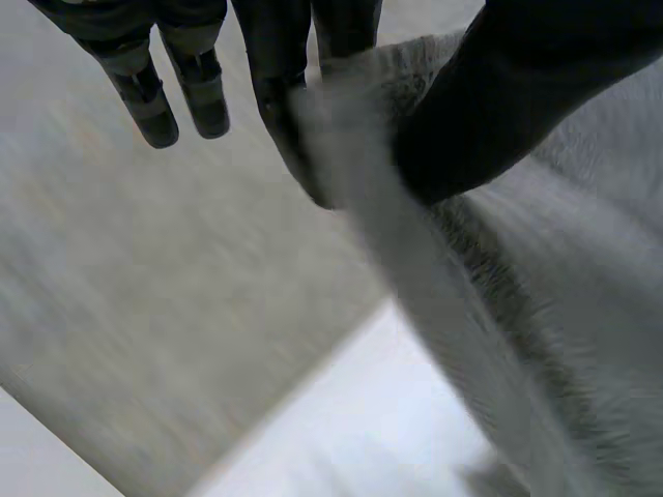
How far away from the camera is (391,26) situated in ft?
2.197

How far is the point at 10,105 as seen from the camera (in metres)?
0.489

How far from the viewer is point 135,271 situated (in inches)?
21.16

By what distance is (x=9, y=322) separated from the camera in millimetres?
489

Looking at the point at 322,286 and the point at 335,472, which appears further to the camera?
the point at 322,286

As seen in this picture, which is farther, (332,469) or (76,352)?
(76,352)

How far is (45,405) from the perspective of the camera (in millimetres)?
502

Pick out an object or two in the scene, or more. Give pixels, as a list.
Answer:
- cloth [455,289]

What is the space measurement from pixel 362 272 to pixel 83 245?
39.3cm

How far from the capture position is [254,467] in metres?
0.510

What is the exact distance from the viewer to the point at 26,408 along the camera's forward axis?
49.4 cm

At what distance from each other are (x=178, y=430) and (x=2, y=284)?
0.288 meters

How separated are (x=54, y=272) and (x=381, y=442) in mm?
442

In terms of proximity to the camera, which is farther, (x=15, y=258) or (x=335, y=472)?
(x=15, y=258)

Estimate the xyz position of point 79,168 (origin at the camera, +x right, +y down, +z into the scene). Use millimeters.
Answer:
(-323, -107, 514)

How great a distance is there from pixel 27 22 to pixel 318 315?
53.4 centimetres

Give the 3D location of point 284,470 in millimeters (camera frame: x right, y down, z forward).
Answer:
(-55, 252, 466)

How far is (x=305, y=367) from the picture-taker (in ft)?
2.034
